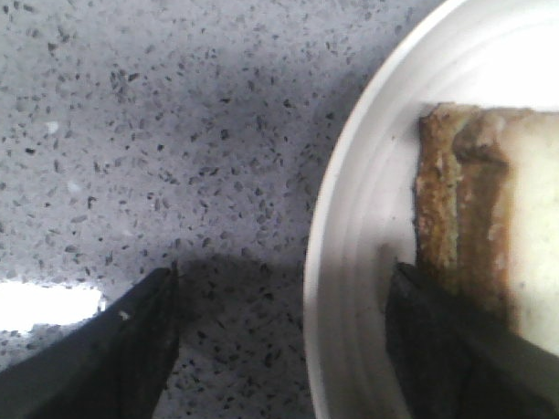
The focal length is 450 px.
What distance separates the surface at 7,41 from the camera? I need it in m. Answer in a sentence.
The surface at 7,41 is at a depth of 0.121 m.

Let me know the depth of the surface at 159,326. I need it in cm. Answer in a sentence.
The surface at 159,326 has a depth from the camera of 10.1 cm.

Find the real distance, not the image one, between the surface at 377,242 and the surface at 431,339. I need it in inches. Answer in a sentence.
The distance from the surface at 377,242 to the surface at 431,339 is 1.7 in.

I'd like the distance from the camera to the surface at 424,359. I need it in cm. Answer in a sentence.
The surface at 424,359 is at a depth of 9.5 cm.

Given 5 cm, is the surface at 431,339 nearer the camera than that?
No

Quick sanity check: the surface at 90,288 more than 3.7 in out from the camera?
Yes

